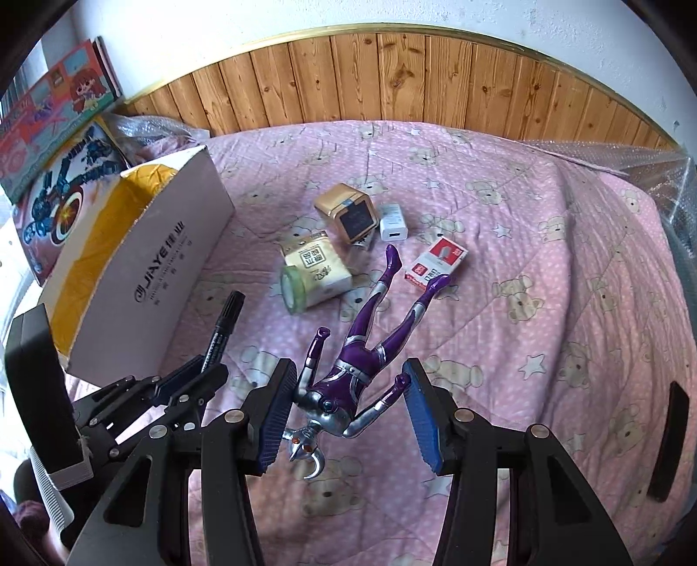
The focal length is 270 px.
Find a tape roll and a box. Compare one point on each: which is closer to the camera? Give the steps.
Tape roll: at (294, 293), depth ≈ 23.9 cm
Box: at (347, 209), depth ≈ 26.7 cm
Comparison: 23.9 < 26.7
Closer: tape roll
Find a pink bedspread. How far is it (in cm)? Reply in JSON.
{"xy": [560, 325], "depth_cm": 20.1}
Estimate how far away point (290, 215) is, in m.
0.345
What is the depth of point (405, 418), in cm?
20.4
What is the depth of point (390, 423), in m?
0.204
